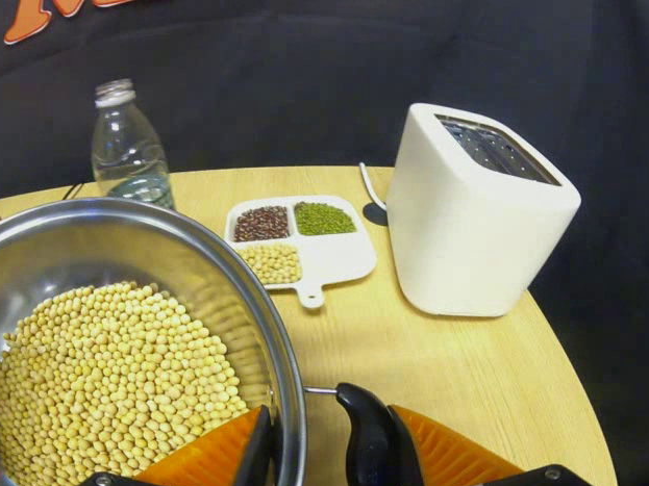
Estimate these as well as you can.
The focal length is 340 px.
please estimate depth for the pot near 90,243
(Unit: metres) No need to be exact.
roughly 0.19 metres

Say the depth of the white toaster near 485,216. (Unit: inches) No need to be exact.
roughly 9 inches

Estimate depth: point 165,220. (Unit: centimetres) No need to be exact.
roughly 18 centimetres

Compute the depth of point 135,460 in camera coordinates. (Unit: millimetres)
roughly 121 millimetres

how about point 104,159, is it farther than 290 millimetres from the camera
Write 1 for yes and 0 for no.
0

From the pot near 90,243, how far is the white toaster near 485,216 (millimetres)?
roughly 273 millimetres

